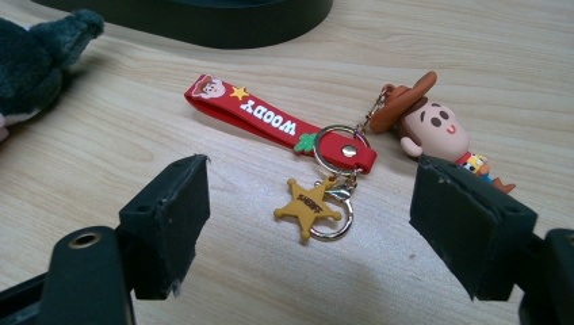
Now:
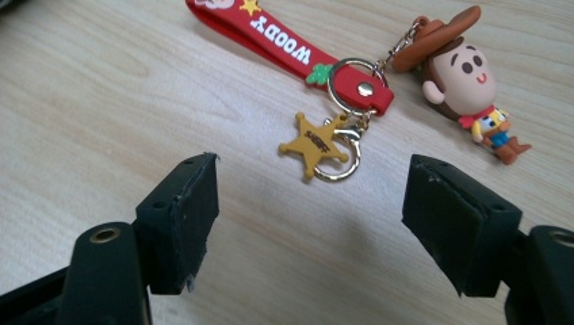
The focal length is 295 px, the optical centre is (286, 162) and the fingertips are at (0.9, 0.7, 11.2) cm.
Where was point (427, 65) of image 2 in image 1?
[400, 124]
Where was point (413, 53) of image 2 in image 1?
[386, 115]
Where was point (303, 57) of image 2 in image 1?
[290, 129]
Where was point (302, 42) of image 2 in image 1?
[288, 117]
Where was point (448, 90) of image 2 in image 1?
[424, 143]
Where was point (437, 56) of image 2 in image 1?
[408, 115]
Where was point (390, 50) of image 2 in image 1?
[367, 115]
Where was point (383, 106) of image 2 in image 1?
[368, 164]
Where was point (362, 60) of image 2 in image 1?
[342, 126]
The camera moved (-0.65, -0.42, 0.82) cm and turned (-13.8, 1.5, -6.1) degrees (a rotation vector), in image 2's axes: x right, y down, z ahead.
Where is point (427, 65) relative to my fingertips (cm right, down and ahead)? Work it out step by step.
In image 1: (400, 124)
Lens distortion: small
Corrected for the turn = (400, 124) rotated by (13.8, -1.5, 6.1) degrees = (405, 62)
Shift in x = 405 - 427 = -22 px
Pixels from centre = 405 - 286 = 119 px
Depth = (focal length · move right - pixels from centre · move ahead) / shift = (295 · (-0.65) - 119 · 0.82) / (-22) = (-191.75 - 97.58) / (-22) = -289.33 / (-22) = 13.2 cm
Right of the camera = (x - centre x) · depth / focal length = (427 - 286) · 13.2 / 295 = 6.3 cm
Down from the camera = (y - centre y) · depth / focal length = (65 - 162) · 13.2 / 295 = -4.3 cm
Offset = (right, down, depth) - fingertips = (6.3, -4.3, 13.2) - (0.9, 0.7, 11.2) = (5.4, -5.0, 2.0) cm
Between the fingers? no
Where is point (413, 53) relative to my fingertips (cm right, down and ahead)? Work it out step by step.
In image 1: (386, 115)
Lens distortion: small
Corrected for the turn = (386, 115) rotated by (13.8, -1.5, 6.1) degrees = (392, 50)
Shift in x = 392 - 413 = -21 px
Pixels from centre = 392 - 286 = 106 px
Depth = (focal length · move right - pixels from centre · move ahead) / shift = (295 · (-0.65) - 106 · 0.82) / (-21) = (-191.75 - 86.92) / (-21) = -278.67 / (-21) = 13.3 cm
Right of the camera = (x - centre x) · depth / focal length = (413 - 286) · 13.3 / 295 = 5.7 cm
Down from the camera = (y - centre y) · depth / focal length = (53 - 162) · 13.3 / 295 = -4.9 cm
Offset = (right, down, depth) - fingertips = (5.7, -4.9, 13.3) - (0.9, 0.7, 11.2) = (4.8, -5.6, 2.1) cm
Between the fingers? no
